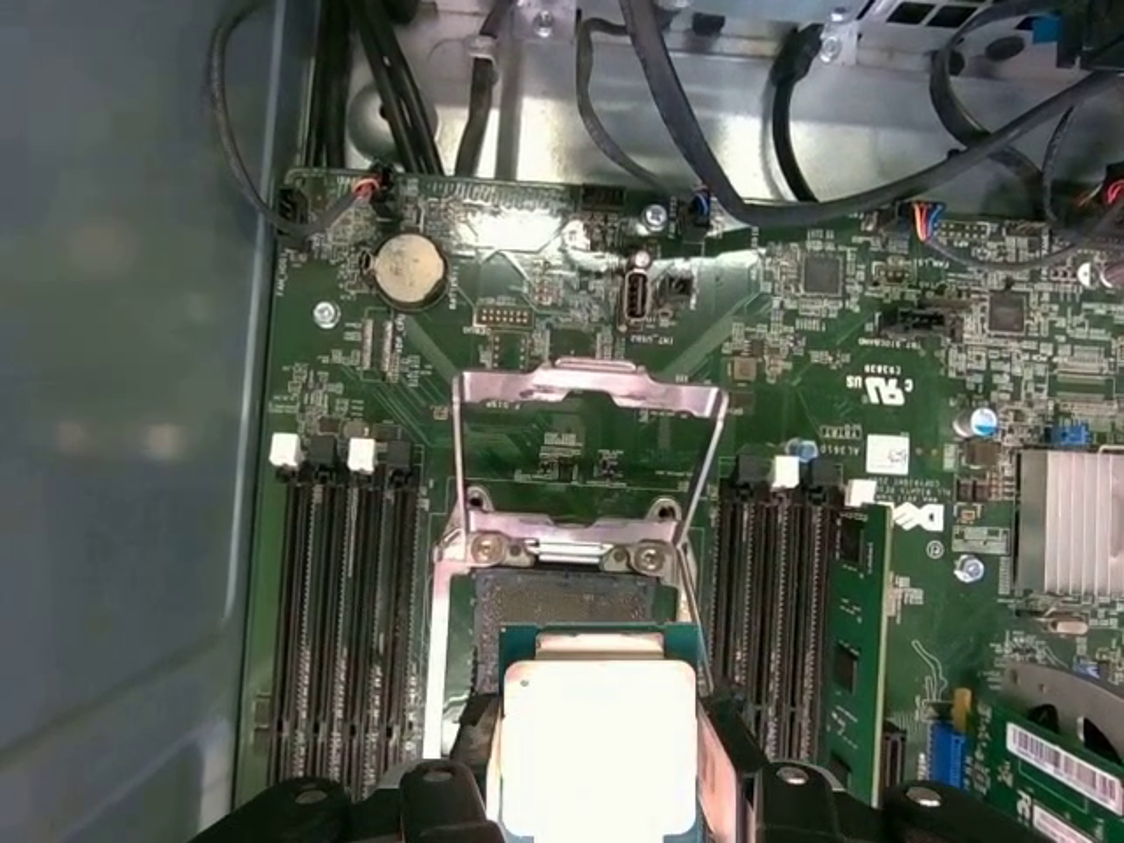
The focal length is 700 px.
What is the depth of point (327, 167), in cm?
22.0
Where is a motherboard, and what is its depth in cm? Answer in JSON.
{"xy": [826, 420], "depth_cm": 20.9}
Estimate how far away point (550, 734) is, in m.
0.152
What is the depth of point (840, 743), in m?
0.190
